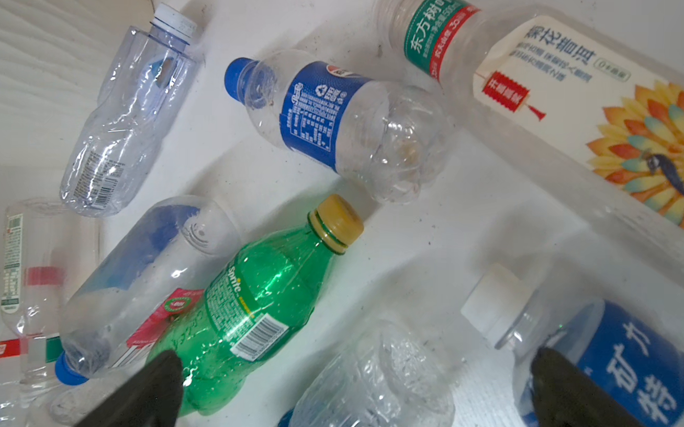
1. Is the spot at 240,38 less than 7.8 inches away from where the picture was taken?
No.
2. I want to know how far the spot at 231,286 is from the camera. Reply in plain English.
The depth is 8.5 inches.
3. Length of the straight line joining the spot at 240,38 and the spot at 137,409? Reply in plain English.
About 11.2 inches apart.
4. Let me know the depth of the spot at 495,344. Reply in plain English.
Approximately 6.5 inches.
5. Looking at this photo, what's the depth of the spot at 137,409? Reply in plain English.
3.3 inches or so.
6. Say how far the spot at 231,286 is from the spot at 428,199. Reply in plain English.
About 5.1 inches apart.
7. Say the depth of the spot at 428,199. Reply in plain English.
About 8.7 inches.
8. Under 10 inches from the camera, the spot at 581,133?
Yes.
